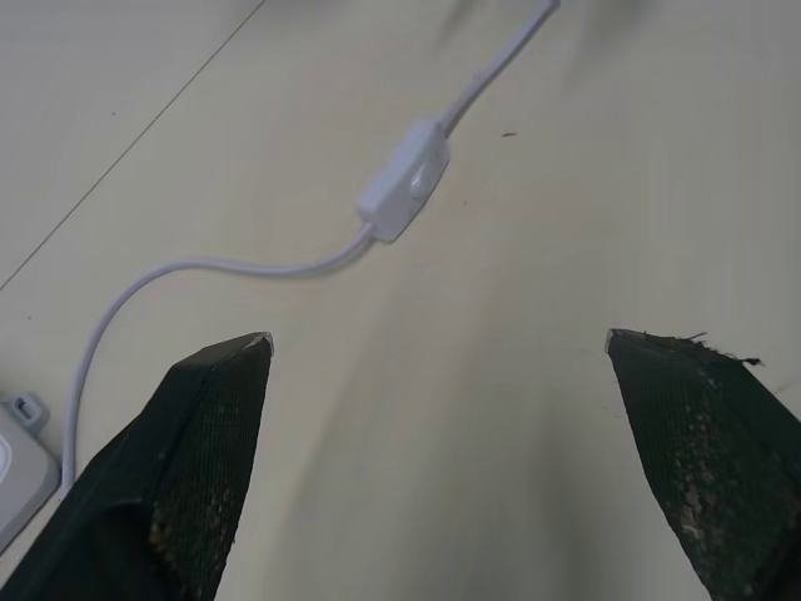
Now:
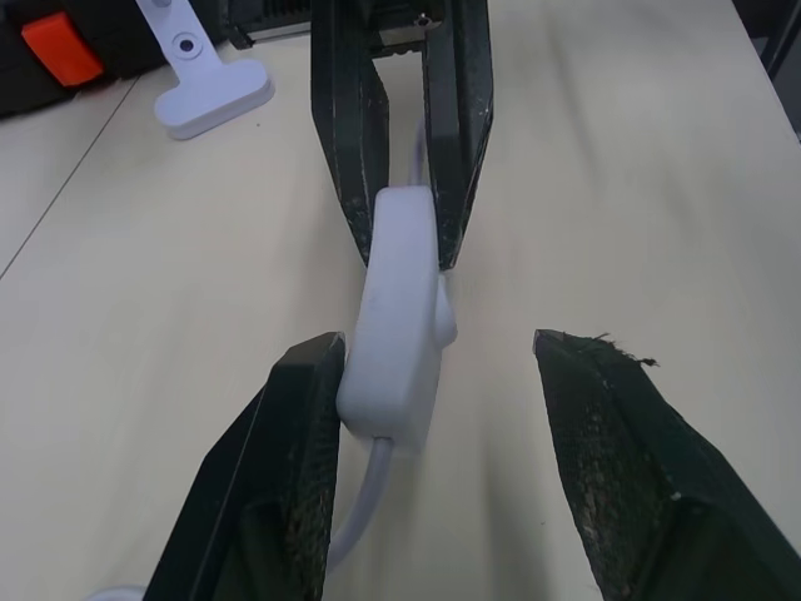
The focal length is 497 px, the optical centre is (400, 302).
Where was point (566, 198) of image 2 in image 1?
[689, 72]
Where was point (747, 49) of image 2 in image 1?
out of view
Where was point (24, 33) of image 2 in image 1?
out of view
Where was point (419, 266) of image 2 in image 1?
moved
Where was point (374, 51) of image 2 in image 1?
out of view
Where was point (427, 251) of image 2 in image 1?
moved
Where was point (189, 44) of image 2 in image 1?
out of view
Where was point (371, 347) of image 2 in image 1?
moved
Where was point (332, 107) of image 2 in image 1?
moved
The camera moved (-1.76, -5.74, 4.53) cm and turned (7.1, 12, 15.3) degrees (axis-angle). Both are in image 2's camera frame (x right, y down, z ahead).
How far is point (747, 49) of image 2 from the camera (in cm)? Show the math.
In image 1: out of view, so can't triangulate
Depth by eye ≈ 25.2 cm
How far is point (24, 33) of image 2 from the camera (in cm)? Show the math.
In image 1: out of view, so can't triangulate
Depth by eye ≈ 32.2 cm
